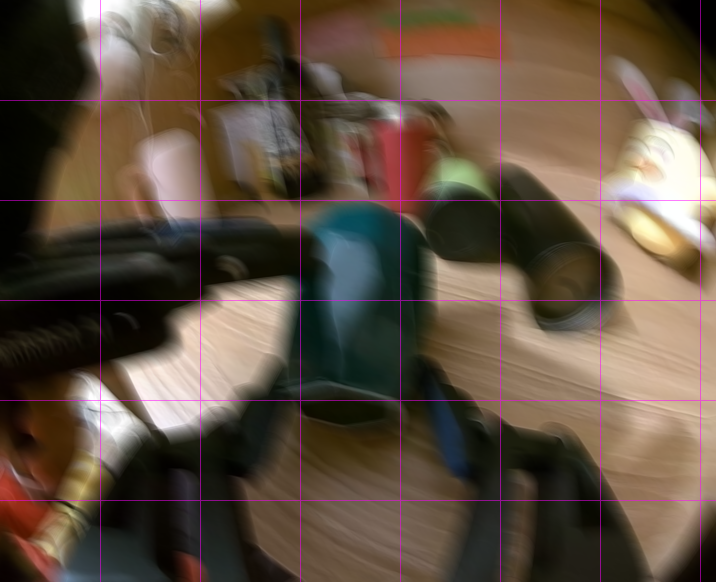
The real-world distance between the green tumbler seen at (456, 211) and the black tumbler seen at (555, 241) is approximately 3.3 inches.
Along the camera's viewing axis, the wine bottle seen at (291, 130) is 12.5 inches out.
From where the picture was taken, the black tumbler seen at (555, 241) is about 4.8 inches away.
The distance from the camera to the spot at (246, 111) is 14.6 inches.
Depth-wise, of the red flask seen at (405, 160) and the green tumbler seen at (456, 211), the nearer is the green tumbler.
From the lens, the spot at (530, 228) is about 5.8 inches away.
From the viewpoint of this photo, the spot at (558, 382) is 4.5 inches away.
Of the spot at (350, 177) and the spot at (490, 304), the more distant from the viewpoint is the spot at (350, 177).
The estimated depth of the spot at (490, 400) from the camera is 4.7 inches.
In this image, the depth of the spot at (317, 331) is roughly 3.7 inches.
